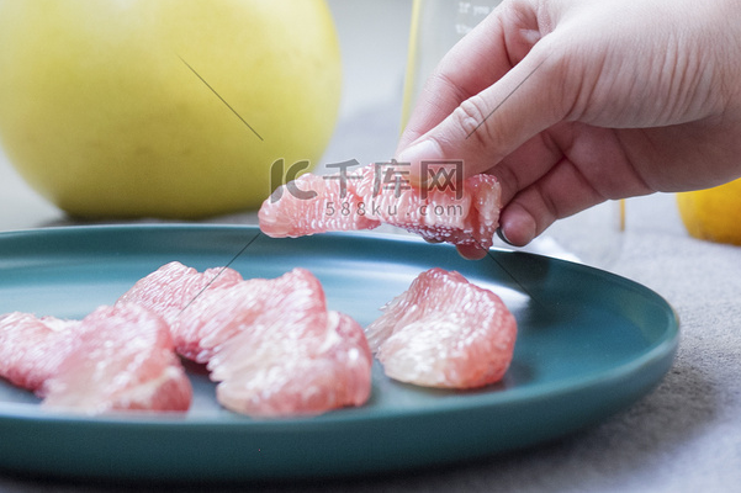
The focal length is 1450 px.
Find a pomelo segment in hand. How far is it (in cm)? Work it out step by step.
Location: (384, 207)
Endpoints: (263, 205), (499, 210)
Size in the image = sqrt((499 - 263)**2 + (210 - 205)**2) = 236 px
Physical size ~ 8.6 cm
Depth = focal length * physical size / size in the image = 1450 * 8.6 / 236 = 52.8 cm
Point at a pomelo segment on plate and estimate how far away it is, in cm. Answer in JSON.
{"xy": [80, 359], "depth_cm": 43.5}
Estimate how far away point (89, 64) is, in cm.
66.4
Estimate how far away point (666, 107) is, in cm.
52.1
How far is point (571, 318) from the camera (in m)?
0.52
